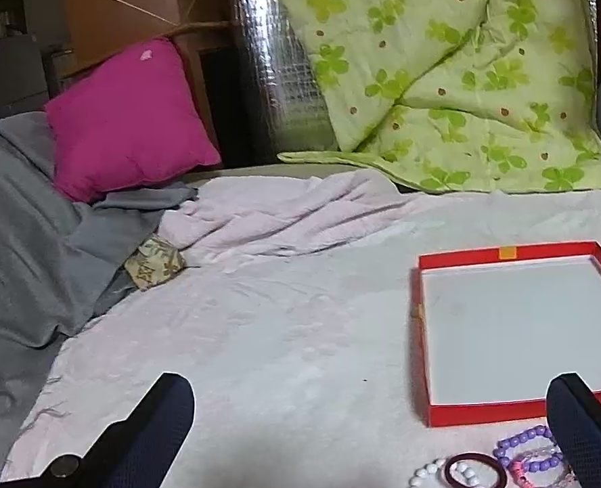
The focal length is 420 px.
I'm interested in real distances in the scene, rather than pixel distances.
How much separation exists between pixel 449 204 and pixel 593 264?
0.322 metres

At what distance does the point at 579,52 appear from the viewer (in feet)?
2.686

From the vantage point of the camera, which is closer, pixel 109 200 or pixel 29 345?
pixel 29 345

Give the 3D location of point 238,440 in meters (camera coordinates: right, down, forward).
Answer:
(-0.068, 0.195, 0.381)

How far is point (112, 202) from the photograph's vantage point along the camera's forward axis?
0.828 meters

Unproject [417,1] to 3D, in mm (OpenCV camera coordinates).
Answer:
(263, -599, 861)

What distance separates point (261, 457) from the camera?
358 mm

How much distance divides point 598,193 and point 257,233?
0.684 meters

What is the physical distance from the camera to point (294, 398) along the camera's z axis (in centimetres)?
41.9

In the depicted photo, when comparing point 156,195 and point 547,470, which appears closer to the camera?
point 547,470

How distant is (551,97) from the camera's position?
0.847 metres

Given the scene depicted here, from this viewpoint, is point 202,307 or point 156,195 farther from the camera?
point 156,195

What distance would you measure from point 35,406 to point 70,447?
0.133m

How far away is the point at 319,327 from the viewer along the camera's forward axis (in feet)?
1.679

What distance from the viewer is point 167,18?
90.8 cm

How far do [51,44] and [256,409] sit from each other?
483.2cm

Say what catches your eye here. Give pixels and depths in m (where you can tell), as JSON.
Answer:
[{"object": "dark red bangle", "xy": [475, 472]}, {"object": "green quilt", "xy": [435, 17], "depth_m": 0.867}, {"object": "pink cushion", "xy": [127, 125], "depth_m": 0.844}]

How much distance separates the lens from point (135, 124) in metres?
0.848
